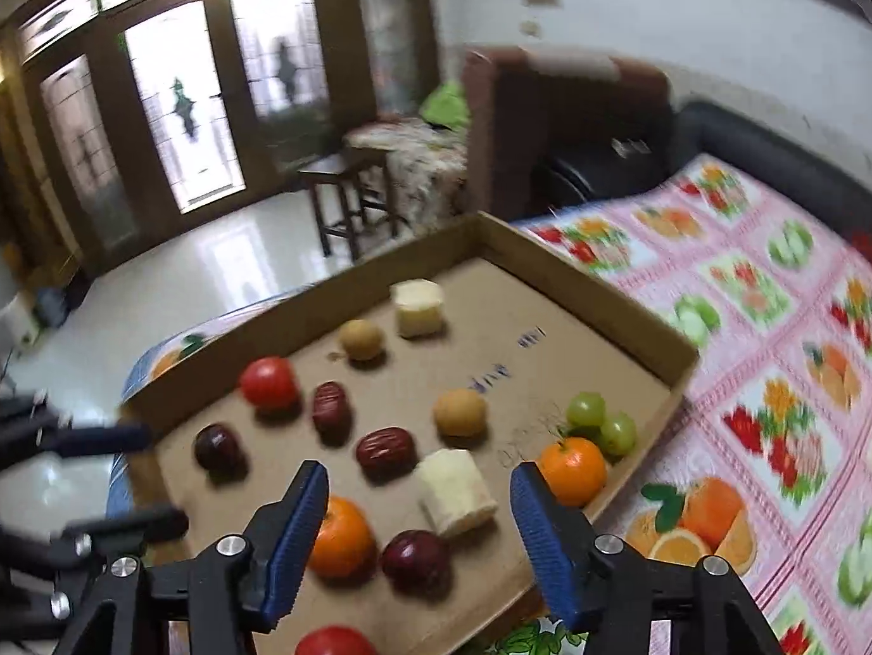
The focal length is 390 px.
The dull brown round fruit at (x=461, y=411) measures 3 centimeters across.
The actual distance between the dull brown round fruit at (x=461, y=411) and the dark red wrinkled date at (x=387, y=453) is close to 4 centimeters.
